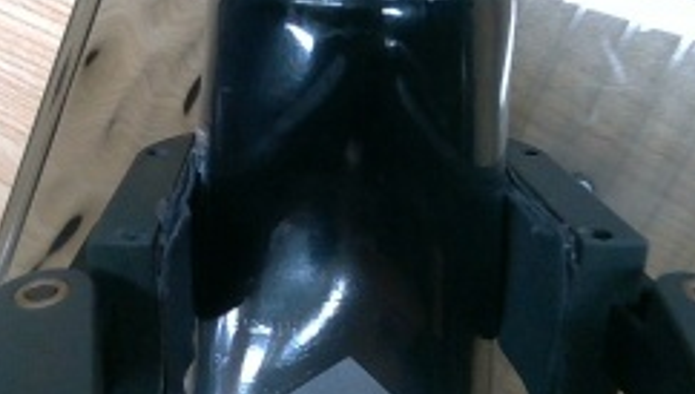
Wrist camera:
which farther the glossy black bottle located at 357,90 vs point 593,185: point 593,185
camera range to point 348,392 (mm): 79
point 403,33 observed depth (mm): 71
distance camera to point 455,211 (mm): 79
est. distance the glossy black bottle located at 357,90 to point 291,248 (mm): 21
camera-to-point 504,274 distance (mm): 88
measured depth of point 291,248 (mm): 77
